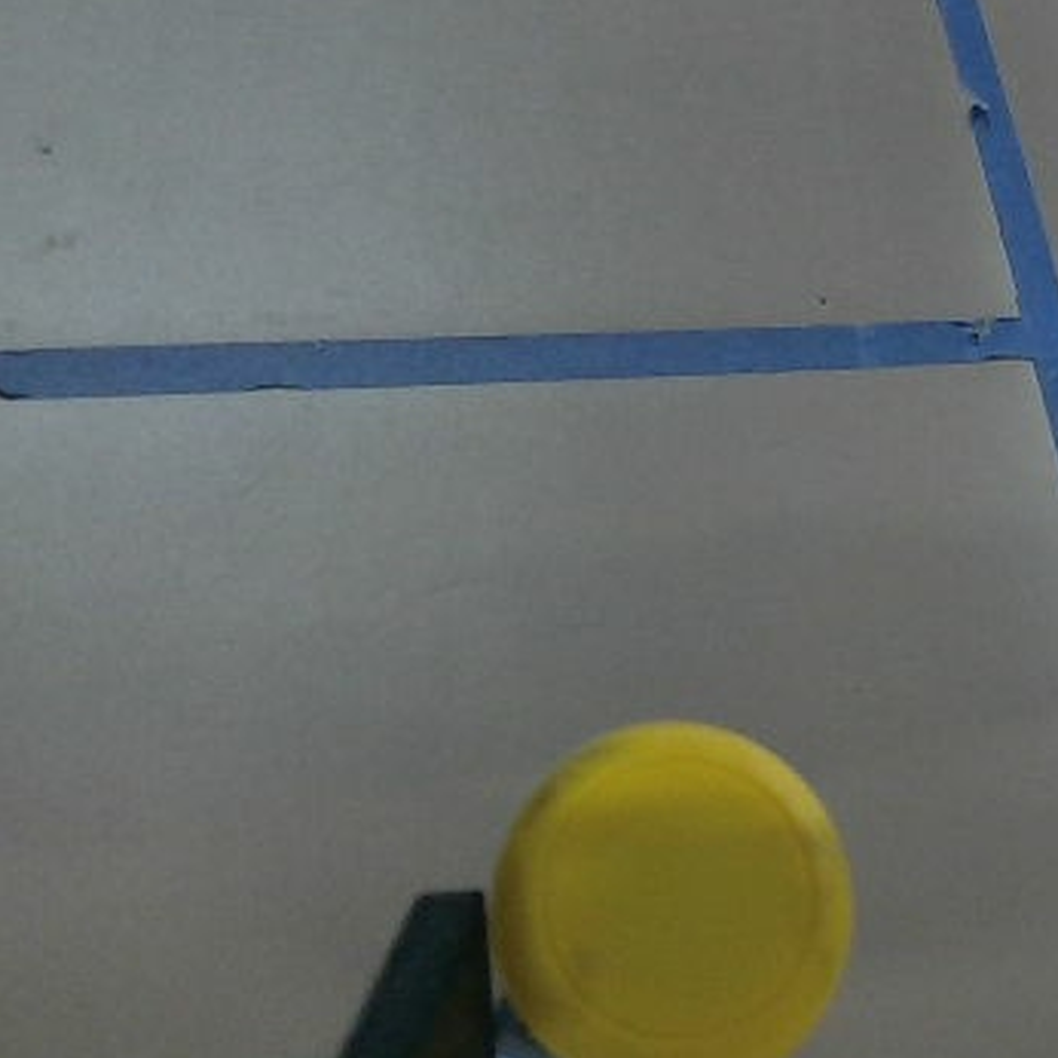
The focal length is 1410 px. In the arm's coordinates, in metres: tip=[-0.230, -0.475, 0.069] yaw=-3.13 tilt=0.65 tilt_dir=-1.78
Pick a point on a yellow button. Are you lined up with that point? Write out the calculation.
Yellow button: pixel (671, 906)
Where the gripper would land, going straight down: (840, 953)
Offset right in the picture ≈ -0.021 m
Offset up in the picture ≈ 0.001 m
Picture right, in the arm's axes = (cos(yaw), sin(yaw)) = (cos(-3.13), sin(-3.13)) = (-1.000, -0.012)
Picture up, in the arm's axes = (-sin(yaw), cos(yaw)) = (0.012, -1.000)
Move = offset right · picture right + offset up · picture up = -0.021 · (-1.000, -0.012) + 0.001 · (0.012, -1.000) = (0.021, -0.001) m
Target = tip + move = (-0.230, -0.475) + (0.021, -0.001) = (-0.209, -0.476) m
Distance to move = √(0.021² + (-0.001)²) = 0.021 m
Lined up (within 0.02 m)? 0.021 ≥ 0.02, so no
